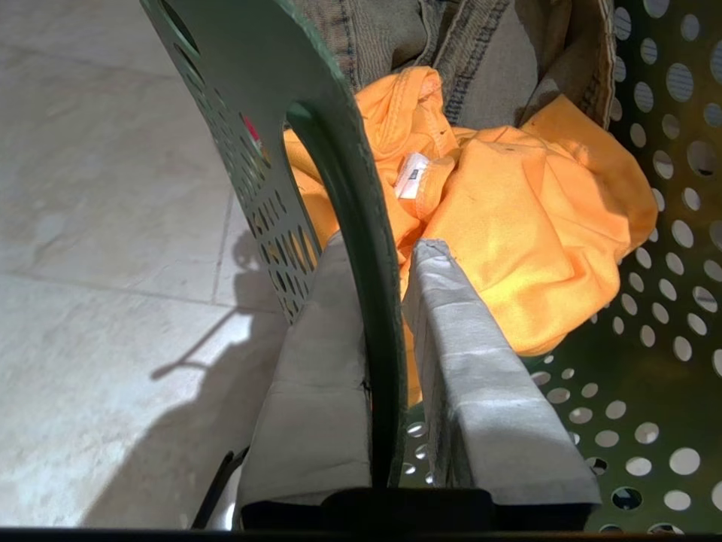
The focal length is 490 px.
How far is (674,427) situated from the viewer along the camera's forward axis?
239 mm

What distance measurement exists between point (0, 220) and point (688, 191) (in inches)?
23.66

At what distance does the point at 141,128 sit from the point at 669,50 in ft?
1.694

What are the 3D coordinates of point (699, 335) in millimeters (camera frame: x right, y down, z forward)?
(158, 30, 233)

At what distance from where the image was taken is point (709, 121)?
0.204 m

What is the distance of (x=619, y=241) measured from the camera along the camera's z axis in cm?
24.0

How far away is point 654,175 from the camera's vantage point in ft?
0.778

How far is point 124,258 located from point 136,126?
0.504 ft

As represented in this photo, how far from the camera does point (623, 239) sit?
0.237 metres

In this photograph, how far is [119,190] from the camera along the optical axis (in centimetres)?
52.8

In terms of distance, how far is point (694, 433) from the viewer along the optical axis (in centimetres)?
23.2

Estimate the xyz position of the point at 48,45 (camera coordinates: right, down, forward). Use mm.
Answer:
(-301, -216, 455)

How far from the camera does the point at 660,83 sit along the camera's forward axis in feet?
0.733

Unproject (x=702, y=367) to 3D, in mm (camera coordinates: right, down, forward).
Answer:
(161, 46, 234)

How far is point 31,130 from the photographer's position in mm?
504
